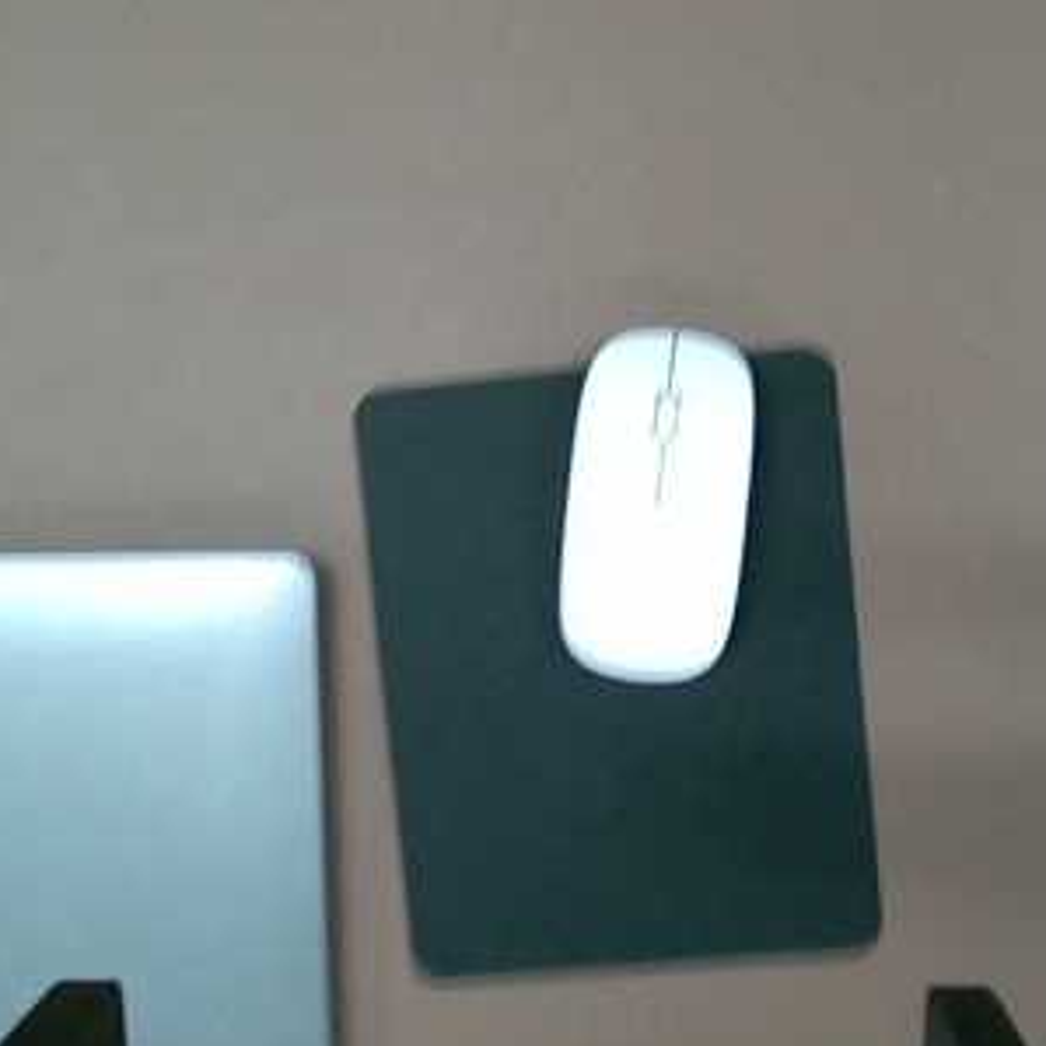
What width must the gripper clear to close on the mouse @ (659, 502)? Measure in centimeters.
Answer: About 5.7 cm, judging by the image.
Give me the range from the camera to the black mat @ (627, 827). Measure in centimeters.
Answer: The black mat @ (627, 827) sits about 46.8 cm away.
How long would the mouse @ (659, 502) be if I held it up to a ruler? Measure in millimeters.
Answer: My estimate is 114 mm.
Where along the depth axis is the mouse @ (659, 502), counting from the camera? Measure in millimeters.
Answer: Looks like 429 mm.
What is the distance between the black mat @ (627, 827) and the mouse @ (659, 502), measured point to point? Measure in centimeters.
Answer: Roughly 11.8 cm in a straight line.
